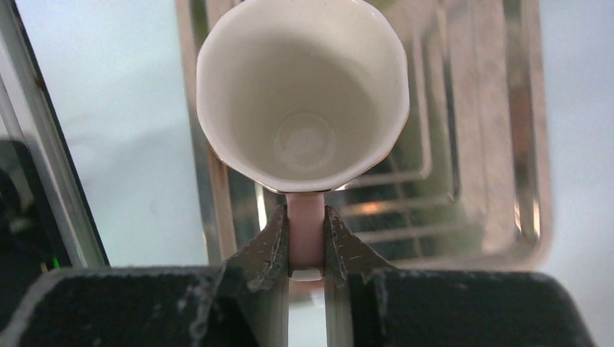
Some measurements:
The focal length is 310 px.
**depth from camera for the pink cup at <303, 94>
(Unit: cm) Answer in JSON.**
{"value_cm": 16.2}

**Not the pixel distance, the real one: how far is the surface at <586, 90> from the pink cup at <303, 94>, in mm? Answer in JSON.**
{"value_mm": 233}

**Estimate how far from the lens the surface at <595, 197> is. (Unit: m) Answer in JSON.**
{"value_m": 0.244}

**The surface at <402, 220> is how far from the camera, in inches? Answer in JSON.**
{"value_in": 9.5}

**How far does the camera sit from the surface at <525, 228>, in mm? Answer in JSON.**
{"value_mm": 241}

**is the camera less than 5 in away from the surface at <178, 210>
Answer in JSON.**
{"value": false}

